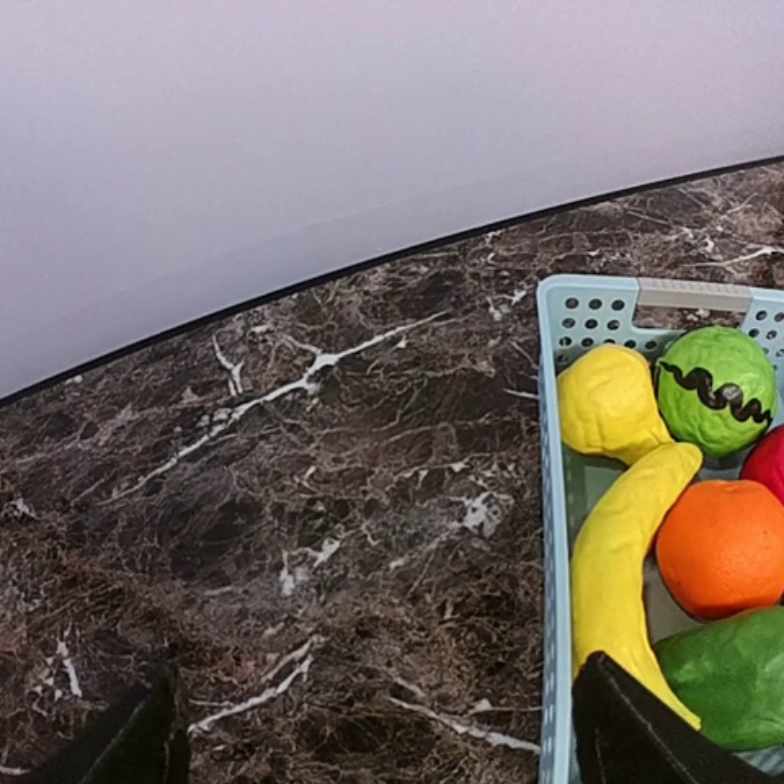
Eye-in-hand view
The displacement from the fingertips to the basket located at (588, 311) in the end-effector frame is 13 cm to the right, 0 cm up and 25 cm forward.
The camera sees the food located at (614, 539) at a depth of 22 cm.
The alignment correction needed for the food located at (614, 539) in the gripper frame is 10 cm to the right and 6 cm down.
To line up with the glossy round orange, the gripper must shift right.
